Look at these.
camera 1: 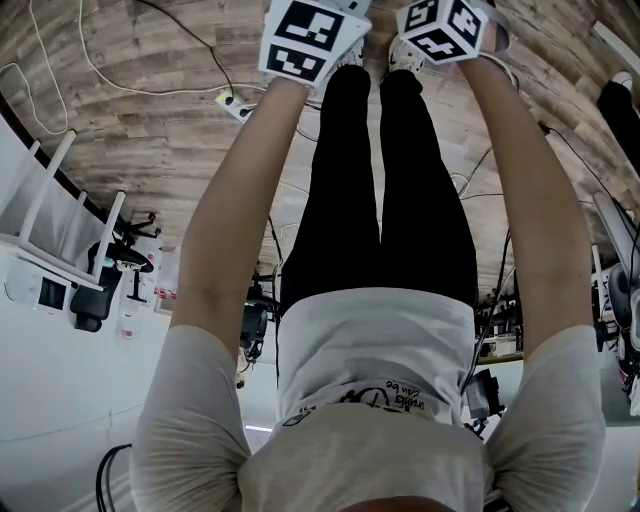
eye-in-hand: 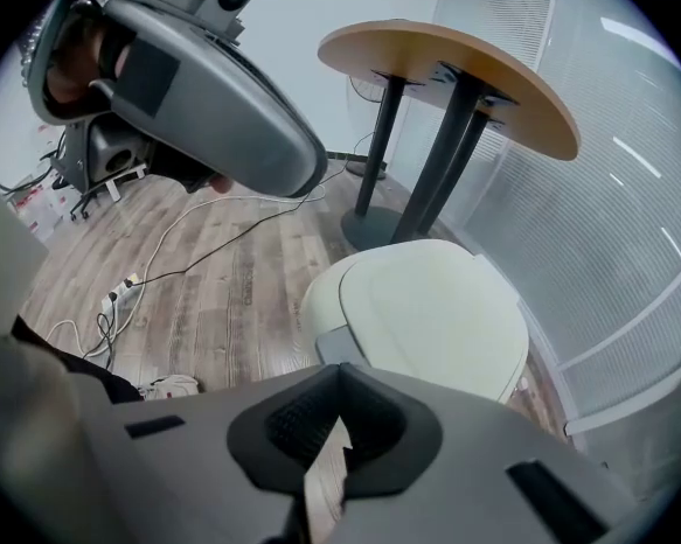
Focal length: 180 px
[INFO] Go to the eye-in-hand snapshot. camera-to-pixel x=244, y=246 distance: 0.698 metres
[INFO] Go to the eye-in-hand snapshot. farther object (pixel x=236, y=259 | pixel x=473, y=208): Pixel x=473, y=208
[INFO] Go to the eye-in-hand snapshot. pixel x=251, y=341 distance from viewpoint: 0.463 metres
